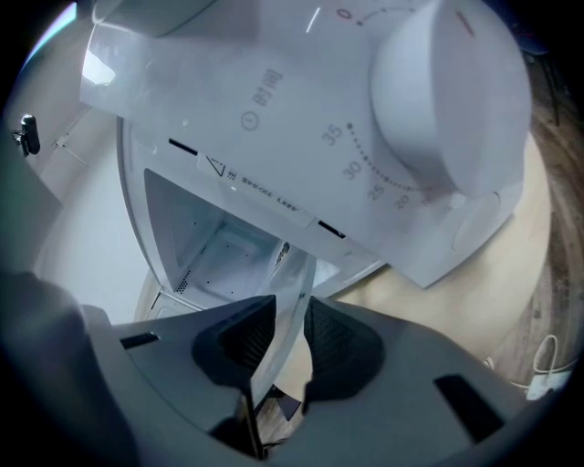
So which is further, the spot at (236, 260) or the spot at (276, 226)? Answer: spot at (236, 260)
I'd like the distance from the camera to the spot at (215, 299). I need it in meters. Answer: 0.274
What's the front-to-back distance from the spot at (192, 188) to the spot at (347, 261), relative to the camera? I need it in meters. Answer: 0.032
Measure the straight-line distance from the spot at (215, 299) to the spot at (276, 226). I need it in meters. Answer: 0.296
